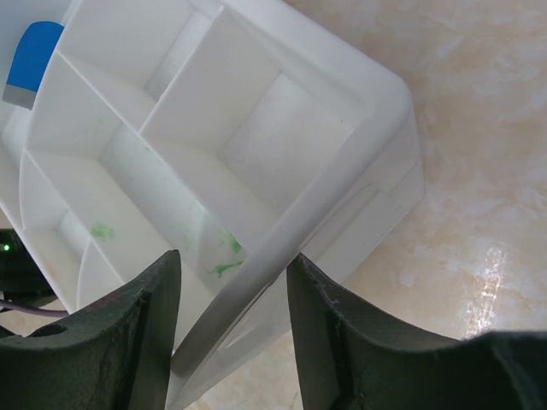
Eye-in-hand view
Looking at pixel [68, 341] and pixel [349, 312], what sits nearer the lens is pixel [68, 341].
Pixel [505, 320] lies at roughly 12 inches from the camera.
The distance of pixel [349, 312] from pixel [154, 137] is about 6 inches.
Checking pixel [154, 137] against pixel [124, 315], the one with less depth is pixel [124, 315].
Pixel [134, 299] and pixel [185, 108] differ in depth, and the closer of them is pixel [134, 299].
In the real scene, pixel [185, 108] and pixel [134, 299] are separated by 5 inches, point to point.
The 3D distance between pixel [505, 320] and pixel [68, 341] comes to 13 inches.
